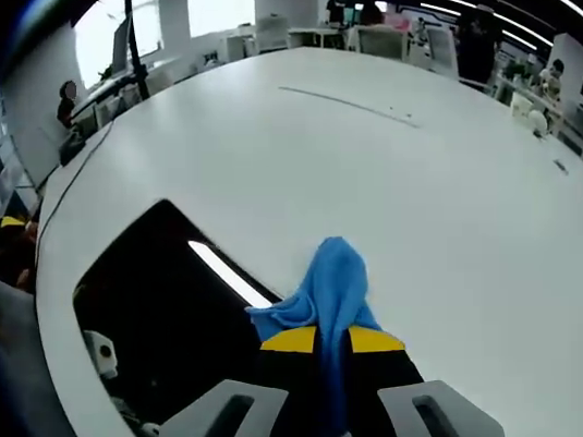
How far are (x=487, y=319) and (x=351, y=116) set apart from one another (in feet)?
1.001

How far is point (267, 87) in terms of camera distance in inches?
16.54

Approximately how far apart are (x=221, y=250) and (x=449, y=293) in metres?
0.170

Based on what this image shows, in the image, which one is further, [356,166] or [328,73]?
[328,73]

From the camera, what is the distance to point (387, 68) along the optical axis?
1.886ft

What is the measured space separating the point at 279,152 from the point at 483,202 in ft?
0.758

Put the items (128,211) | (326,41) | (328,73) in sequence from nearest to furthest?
(128,211) → (328,73) → (326,41)

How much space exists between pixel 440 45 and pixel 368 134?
1575 millimetres

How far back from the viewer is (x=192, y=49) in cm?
328.6

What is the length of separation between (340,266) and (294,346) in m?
0.050

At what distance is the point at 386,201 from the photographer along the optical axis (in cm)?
18.9

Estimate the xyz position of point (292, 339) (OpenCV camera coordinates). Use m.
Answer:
(-0.001, 0.052, 0.090)

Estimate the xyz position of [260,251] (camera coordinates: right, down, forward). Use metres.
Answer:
(-0.022, 0.023, 0.165)

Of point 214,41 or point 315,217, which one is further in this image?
point 214,41

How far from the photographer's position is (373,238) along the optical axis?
0.540 feet

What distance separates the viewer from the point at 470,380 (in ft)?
0.274

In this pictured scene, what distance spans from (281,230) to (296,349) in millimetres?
104

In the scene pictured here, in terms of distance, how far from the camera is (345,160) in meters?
0.230

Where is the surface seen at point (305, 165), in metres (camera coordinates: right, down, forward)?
(0.014, -0.054, 0.228)

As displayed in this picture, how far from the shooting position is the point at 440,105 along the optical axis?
362 millimetres

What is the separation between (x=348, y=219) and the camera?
17.8cm

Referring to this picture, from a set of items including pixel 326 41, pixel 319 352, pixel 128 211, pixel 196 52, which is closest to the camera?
pixel 319 352

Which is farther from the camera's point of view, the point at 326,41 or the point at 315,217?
the point at 326,41
